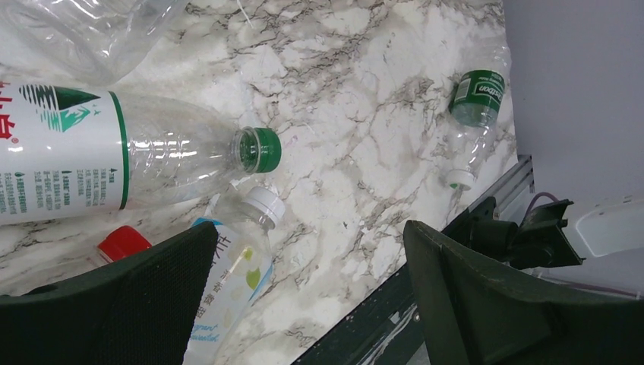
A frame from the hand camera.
The distance from the fingertips to the red cap at (124, 243) is 4 in.
